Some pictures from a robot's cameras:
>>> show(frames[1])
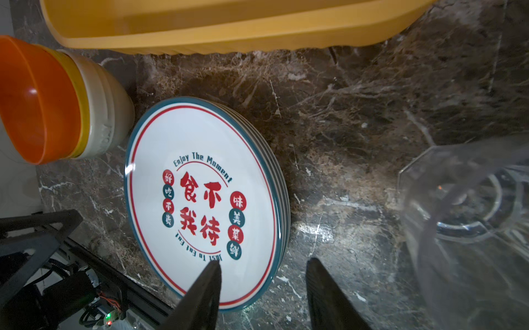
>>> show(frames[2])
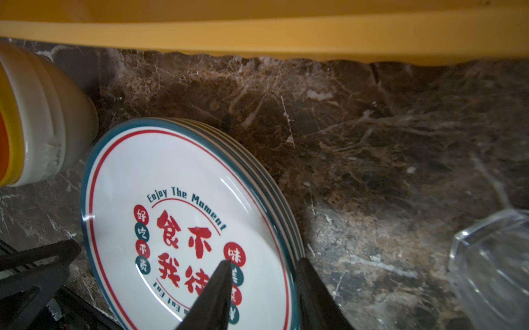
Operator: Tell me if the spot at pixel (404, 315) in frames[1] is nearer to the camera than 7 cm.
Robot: No
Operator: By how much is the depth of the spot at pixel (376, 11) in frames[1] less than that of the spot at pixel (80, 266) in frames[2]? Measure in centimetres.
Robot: 20.2 cm
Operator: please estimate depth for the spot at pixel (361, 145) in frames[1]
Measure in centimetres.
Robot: 14.8 cm
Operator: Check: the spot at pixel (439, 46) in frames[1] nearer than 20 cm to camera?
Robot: Yes
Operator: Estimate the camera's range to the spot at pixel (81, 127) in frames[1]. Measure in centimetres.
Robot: 18.9 cm
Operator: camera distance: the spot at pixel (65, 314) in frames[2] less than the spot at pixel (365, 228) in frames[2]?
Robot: No
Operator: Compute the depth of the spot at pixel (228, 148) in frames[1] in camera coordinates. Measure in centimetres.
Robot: 17.2 cm
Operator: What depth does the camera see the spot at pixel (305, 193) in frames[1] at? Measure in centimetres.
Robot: 17.4 cm
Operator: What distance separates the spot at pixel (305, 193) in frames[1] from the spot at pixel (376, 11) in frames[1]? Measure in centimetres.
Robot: 13.0 cm
